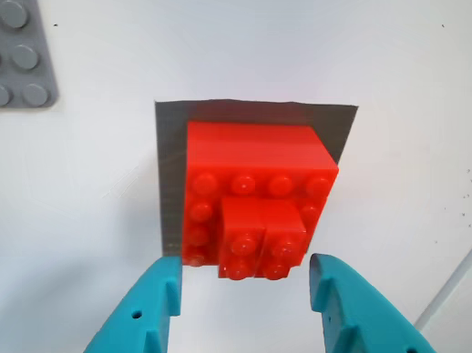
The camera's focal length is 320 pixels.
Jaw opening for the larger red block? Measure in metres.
0.030 meters
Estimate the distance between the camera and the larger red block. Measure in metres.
0.065 meters
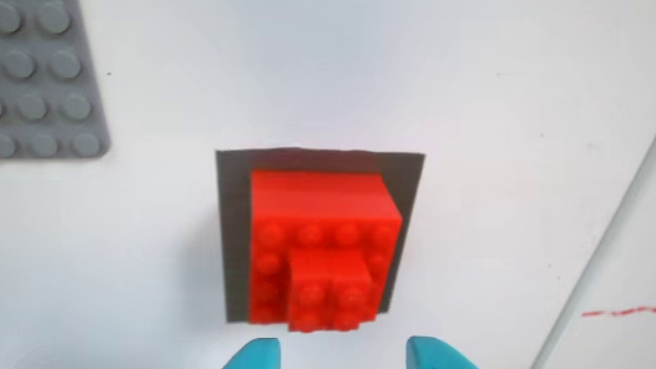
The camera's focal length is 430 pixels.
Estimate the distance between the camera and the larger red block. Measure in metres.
0.089 meters
